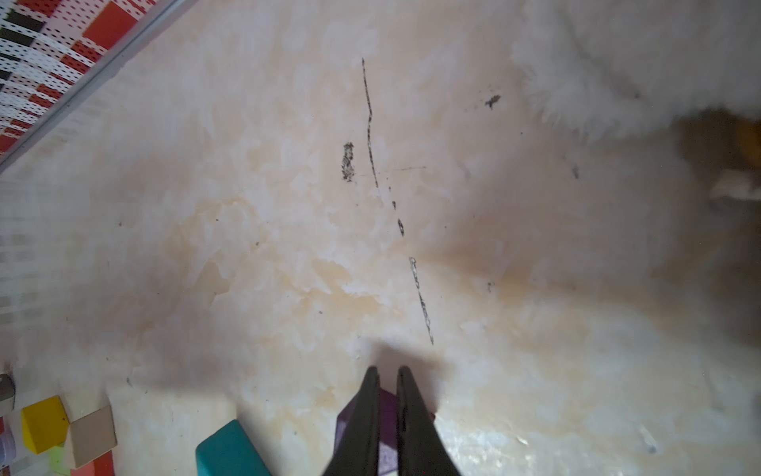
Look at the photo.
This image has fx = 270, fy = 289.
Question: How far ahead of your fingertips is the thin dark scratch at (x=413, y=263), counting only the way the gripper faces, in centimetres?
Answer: 5.6 centimetres

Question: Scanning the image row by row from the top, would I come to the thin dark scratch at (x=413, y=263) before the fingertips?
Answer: yes

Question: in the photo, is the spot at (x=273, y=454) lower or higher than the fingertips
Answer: lower

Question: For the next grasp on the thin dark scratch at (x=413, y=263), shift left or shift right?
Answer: right

